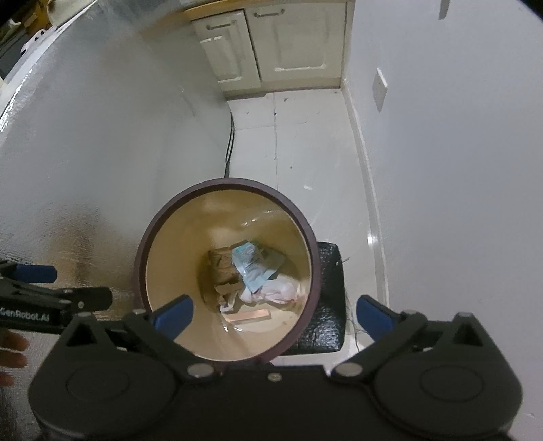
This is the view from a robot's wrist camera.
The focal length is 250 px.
Pixel (125,219) or pixel (163,137), farther from camera?
Pixel (163,137)
How much deeper does pixel (414,294) sit in the image than pixel (184,271)? Use centimeters.
8.2 cm
How far is pixel (151,56) from me, looking through this camera? Use centimeters.
40.9 cm
Camera-to-pixel (360,146) range? Use centimeters.
83.0 cm
Tell me how far it is between pixel (414,294) and pixel (151,56). Use centimeters.
80.7 cm
what depth is pixel (410,325) at
Use centimeters.
7.6 cm
